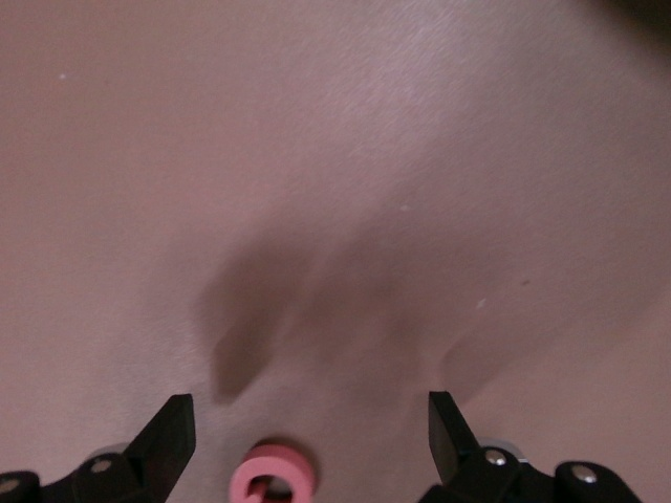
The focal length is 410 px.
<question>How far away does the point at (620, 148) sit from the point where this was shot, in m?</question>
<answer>The point at (620, 148) sits about 0.140 m away.</answer>
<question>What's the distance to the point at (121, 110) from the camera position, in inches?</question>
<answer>Around 5.8 in.</answer>
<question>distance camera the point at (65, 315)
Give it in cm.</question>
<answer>Close to 15.9 cm.</answer>
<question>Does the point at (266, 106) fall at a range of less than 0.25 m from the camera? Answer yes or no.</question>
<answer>yes</answer>
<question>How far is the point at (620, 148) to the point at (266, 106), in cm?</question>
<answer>My estimate is 12.5 cm.</answer>
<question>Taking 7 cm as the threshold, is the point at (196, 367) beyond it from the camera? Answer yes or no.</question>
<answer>yes</answer>
